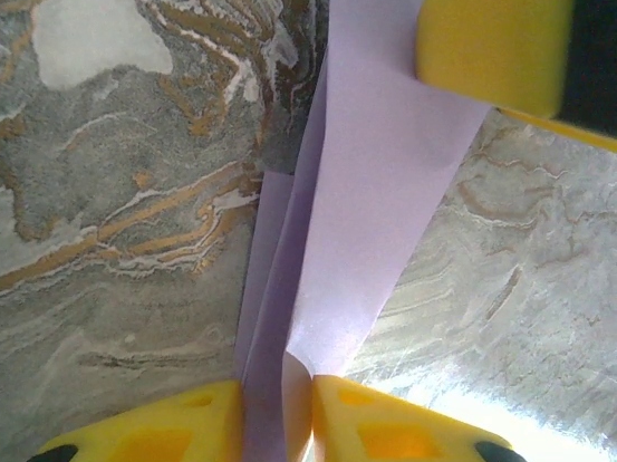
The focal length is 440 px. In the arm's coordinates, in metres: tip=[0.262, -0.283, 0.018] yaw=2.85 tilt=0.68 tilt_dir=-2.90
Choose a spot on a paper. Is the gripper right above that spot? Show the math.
Paper: pixel (387, 140)
Spot straight below the gripper: (266, 397)
Offset right in the picture: about 0.032 m
Offset up in the picture: about 0.056 m
Picture right, in the arm's axes = (cos(yaw), sin(yaw)) = (cos(2.85), sin(2.85)) = (-0.958, 0.287)
Picture up, in the arm's axes = (-sin(yaw), cos(yaw)) = (-0.287, -0.958)
Move = offset right * picture right + offset up * picture up = 0.032 * (-0.958, 0.287) + 0.056 * (-0.287, -0.958) = (-0.047, -0.044) m
Target = tip + move = (0.262, -0.283) + (-0.047, -0.044) = (0.215, -0.327) m
Distance to move = sqrt((-0.047)^2 + (-0.044)^2) = 0.064 m
Lined up (within 0.02 m)? 0.064 >= 0.02, so no
